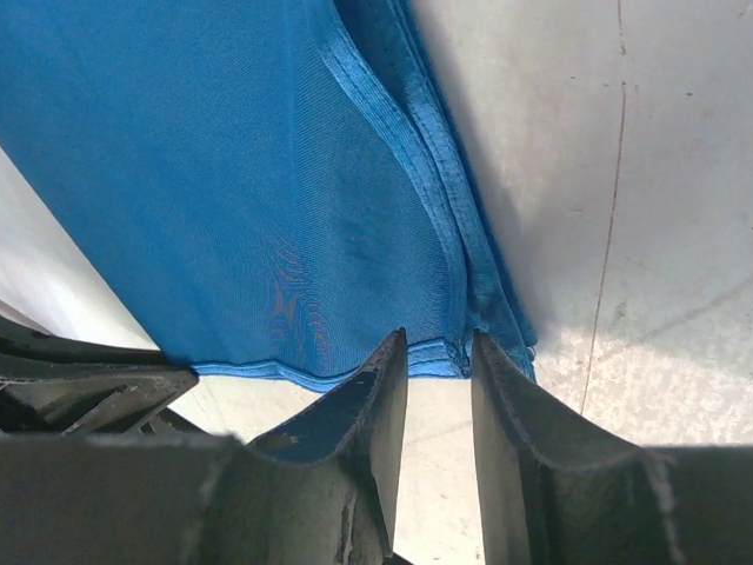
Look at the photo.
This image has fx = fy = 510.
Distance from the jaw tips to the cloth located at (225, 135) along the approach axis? Roughly 7 cm.
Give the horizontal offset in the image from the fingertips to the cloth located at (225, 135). Left: 8 cm.
